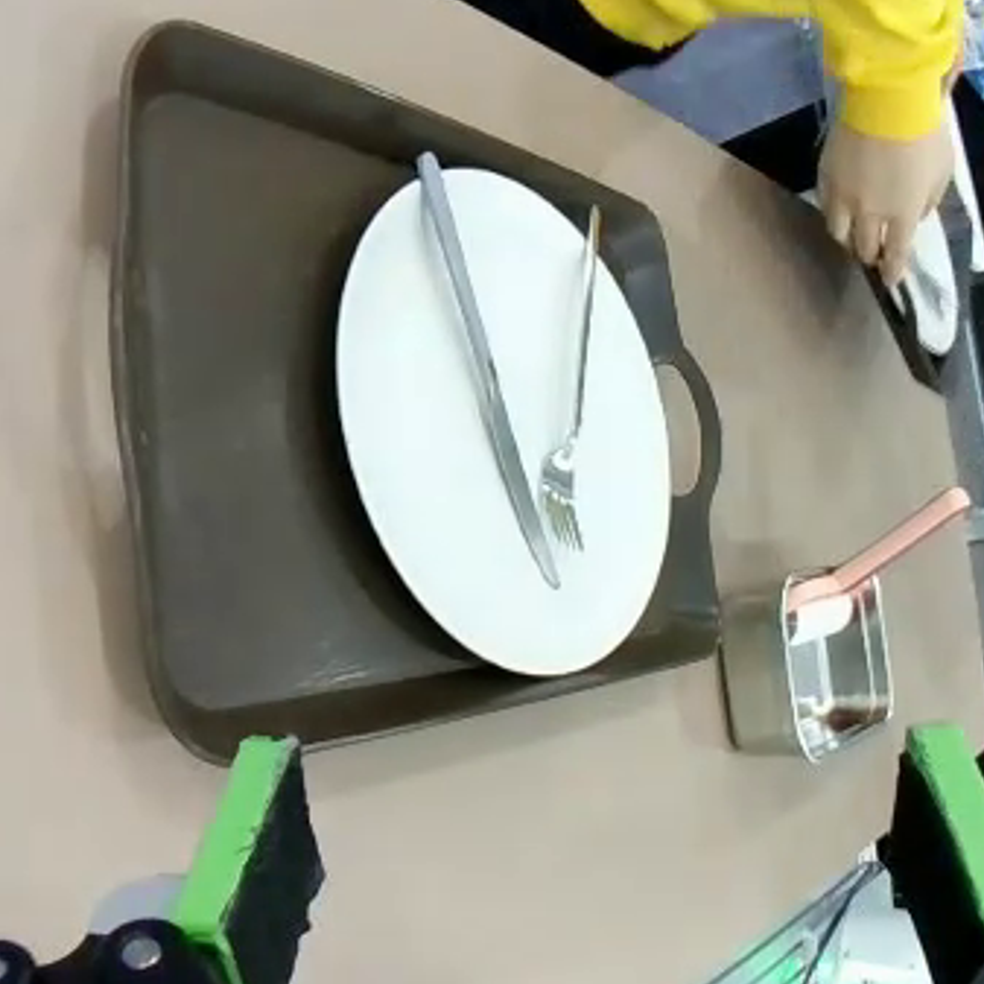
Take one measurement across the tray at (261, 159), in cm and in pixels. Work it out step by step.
Physical size ≈ 28.1 cm
Edges: (380, 93), (452, 717)
Size in the image = √((452 - 380)² + (717 - 93)²) = 628 px
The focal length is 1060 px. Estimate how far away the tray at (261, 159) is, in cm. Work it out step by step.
Depth = focal length · physical size / size in the image = 1060 · 28.1 / 628 = 47.4 cm
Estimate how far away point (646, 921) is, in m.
0.567
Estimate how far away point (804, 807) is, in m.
0.752
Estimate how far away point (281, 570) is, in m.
0.412
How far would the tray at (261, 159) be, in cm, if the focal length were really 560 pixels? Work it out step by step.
Depth = focal length · physical size / size in the image = 560 · 28.1 / 628 = 25.1 cm
